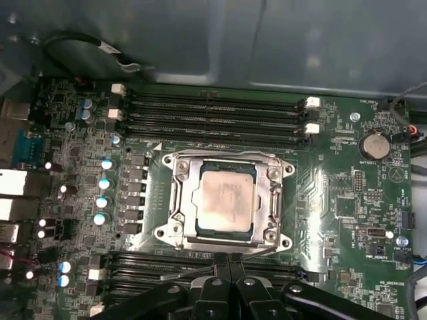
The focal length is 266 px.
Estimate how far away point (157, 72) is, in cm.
20.8
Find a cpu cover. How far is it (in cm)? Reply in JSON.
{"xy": [188, 194], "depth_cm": 19.7}
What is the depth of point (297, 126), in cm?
20.4
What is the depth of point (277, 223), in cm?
19.3
